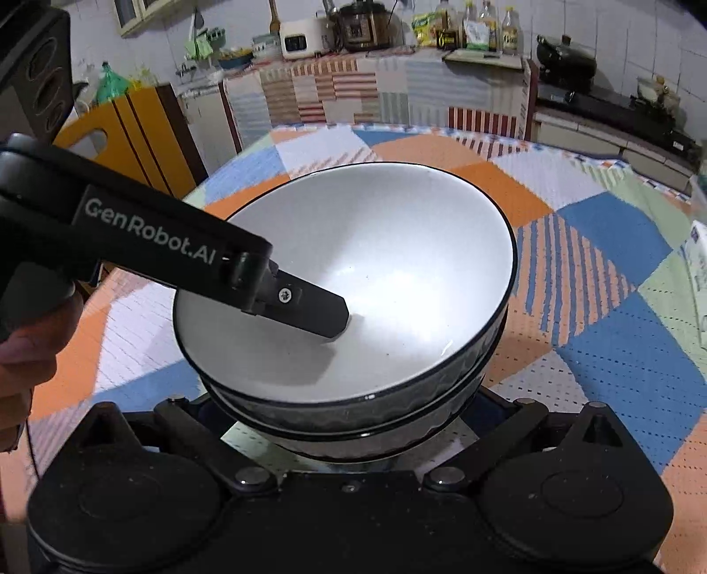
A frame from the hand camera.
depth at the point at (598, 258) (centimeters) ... 24.1
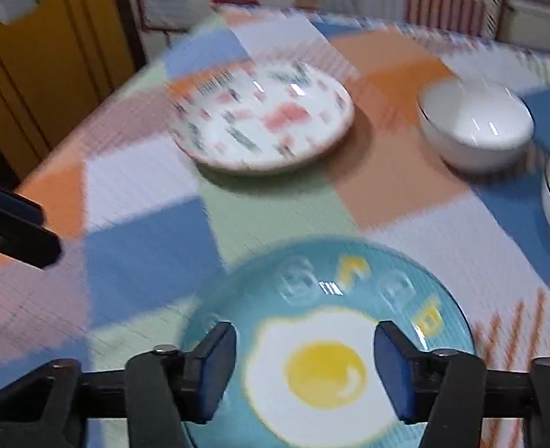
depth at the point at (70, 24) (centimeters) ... 68.7
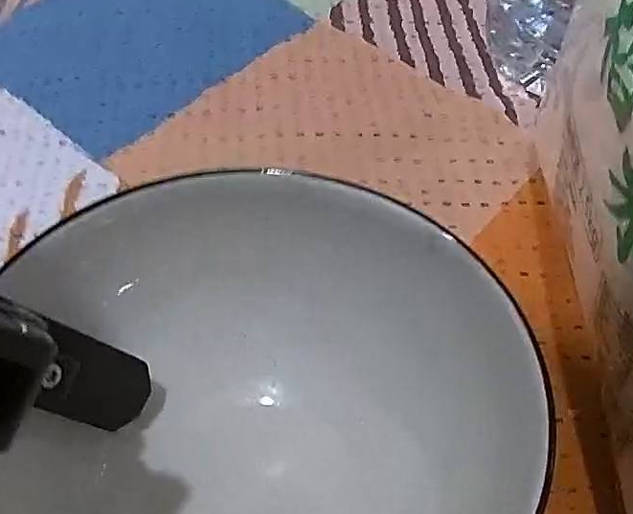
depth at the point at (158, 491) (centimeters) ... 14.6
